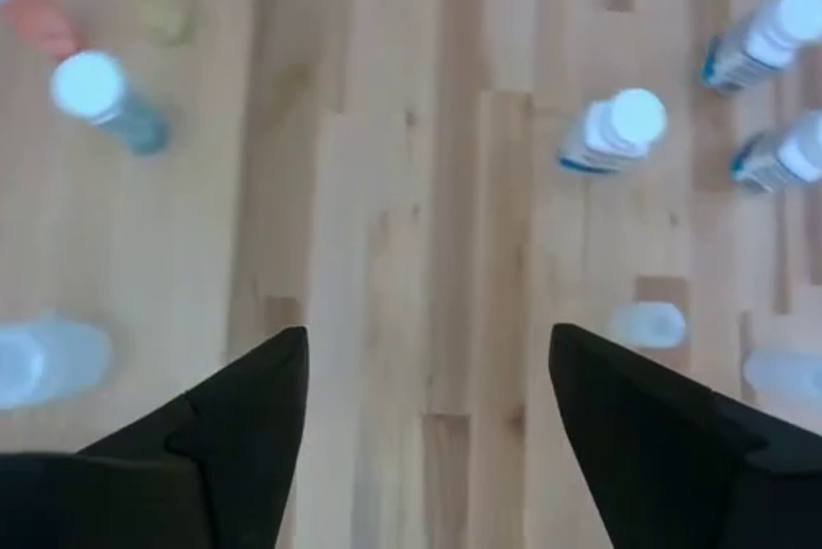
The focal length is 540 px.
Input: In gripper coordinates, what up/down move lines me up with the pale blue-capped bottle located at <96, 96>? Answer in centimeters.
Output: Up 4.4 cm
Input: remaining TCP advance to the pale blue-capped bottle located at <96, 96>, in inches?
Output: About 4.8 in
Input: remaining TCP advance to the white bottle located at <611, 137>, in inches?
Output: About 10.8 in
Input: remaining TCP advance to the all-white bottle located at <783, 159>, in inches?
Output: About 11.8 in
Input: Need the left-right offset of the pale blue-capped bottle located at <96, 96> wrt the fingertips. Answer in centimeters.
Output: Left 12.3 cm
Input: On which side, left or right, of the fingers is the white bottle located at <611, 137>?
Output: Right
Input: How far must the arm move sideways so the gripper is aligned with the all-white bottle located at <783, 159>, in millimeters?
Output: Right 288 mm
